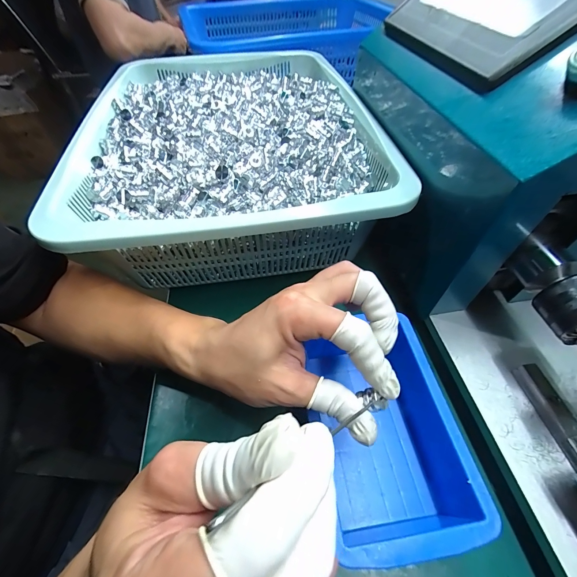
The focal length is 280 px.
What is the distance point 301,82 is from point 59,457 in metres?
0.53

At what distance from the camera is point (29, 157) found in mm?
1743

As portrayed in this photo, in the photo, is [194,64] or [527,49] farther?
[194,64]

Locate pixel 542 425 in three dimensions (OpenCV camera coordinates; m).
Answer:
(0.188, 0.102, 0.211)

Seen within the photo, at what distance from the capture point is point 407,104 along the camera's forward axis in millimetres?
330

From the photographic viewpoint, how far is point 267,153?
28.7 cm

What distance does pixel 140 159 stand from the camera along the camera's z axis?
0.29 metres

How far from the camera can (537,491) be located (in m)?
0.19

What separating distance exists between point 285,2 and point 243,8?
127 millimetres

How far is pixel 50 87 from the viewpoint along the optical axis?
154.1cm

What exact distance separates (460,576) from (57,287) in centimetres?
37.2

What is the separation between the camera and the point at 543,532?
0.18 m

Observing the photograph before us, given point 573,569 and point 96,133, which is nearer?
point 573,569

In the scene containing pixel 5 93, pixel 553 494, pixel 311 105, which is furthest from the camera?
pixel 5 93

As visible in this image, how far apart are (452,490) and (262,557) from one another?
18.1cm

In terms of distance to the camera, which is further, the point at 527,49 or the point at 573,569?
the point at 527,49

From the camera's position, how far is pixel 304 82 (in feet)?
1.25

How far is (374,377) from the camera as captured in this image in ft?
0.51

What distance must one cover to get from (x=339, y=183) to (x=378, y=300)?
0.492 ft

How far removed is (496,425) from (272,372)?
0.584ft

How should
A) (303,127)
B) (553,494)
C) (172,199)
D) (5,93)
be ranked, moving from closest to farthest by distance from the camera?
(553,494)
(172,199)
(303,127)
(5,93)

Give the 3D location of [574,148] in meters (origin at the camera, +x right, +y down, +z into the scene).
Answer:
(0.153, -0.075, 0.152)

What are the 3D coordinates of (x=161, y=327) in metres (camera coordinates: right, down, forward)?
(-0.094, 0.029, 0.210)
